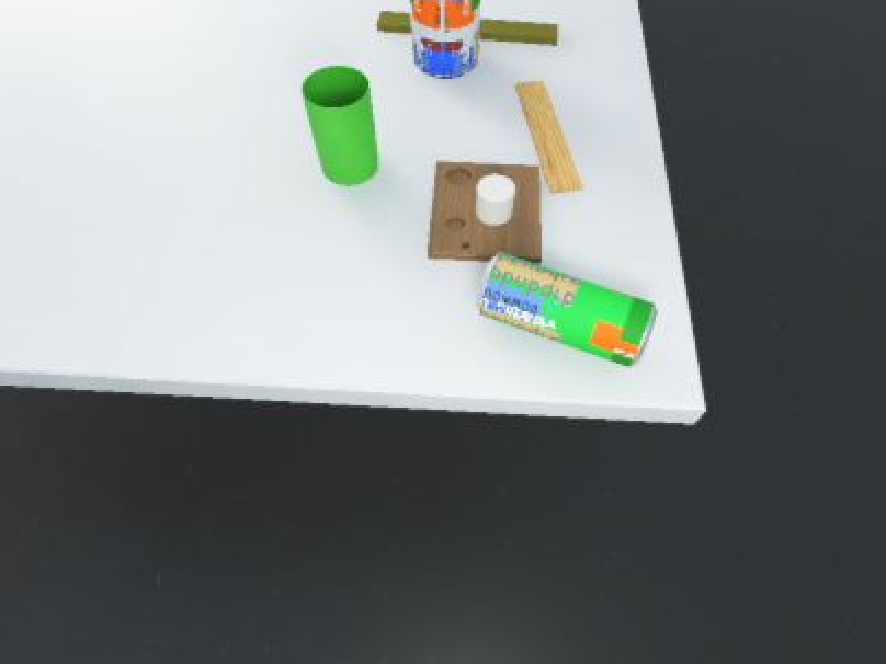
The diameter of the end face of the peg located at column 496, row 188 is 33 millimetres.
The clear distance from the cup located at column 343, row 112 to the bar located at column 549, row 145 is 159 millimetres.
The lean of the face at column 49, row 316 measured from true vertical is 90 deg.
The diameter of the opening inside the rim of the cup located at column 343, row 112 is 57 millimetres.
